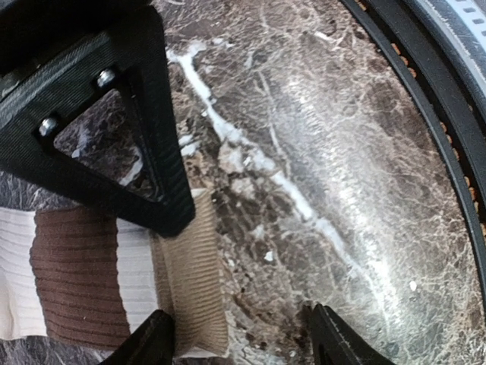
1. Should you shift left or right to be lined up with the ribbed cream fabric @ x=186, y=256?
Left
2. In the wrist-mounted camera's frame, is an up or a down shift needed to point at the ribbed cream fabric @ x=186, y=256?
Up
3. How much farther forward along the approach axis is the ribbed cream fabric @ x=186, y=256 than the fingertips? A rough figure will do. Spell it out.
Twenty millimetres
